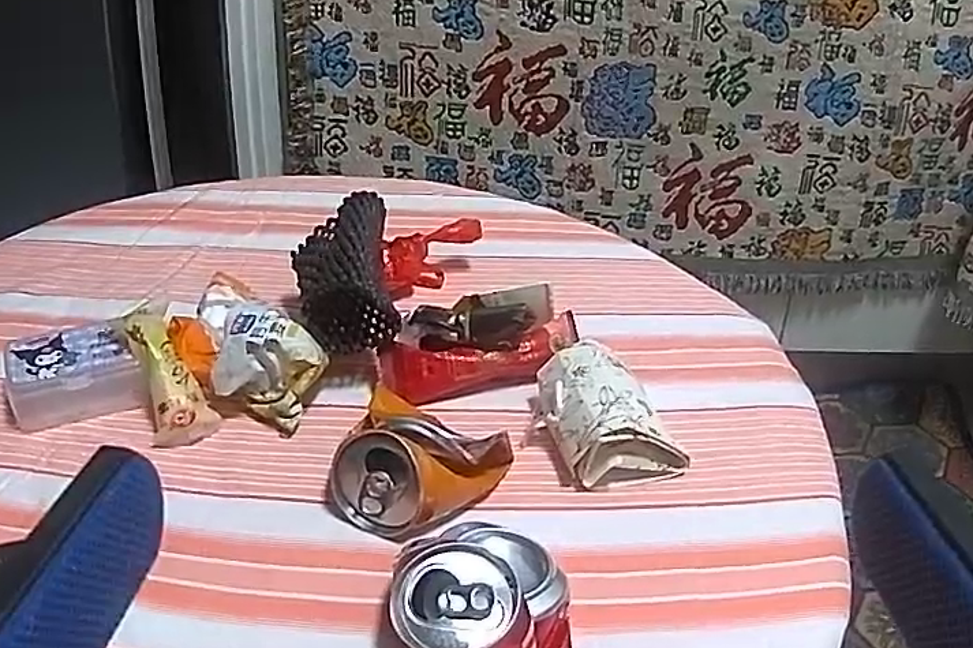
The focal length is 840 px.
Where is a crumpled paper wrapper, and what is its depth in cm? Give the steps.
Position in the image: (603, 412)
Edge pixels: (558, 452), (646, 394)
Apparent span = √((646 - 558)² + (452 - 394)²) = 105 px
True span ≈ 5.3 cm
Depth = focal length × true span / apparent span = 840 × 5.3 / 105 = 42.4 cm
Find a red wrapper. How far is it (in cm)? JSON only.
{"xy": [471, 359], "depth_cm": 46.1}
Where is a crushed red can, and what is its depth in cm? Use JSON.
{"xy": [479, 611], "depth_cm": 29.2}
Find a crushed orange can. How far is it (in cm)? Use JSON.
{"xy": [410, 465], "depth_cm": 35.9}
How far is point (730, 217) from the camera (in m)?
1.05
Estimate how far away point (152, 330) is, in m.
0.44
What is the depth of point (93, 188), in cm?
112.8
